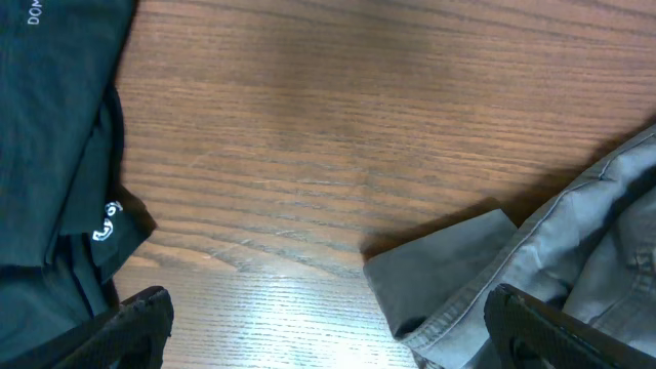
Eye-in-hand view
Ignoring the half of the frame that the part of the grey cloth @ (575, 257) is in, which half remains to look at, right or left? left
Which way should I slide the crop box to centre the black garment @ (74, 230), right or left? left
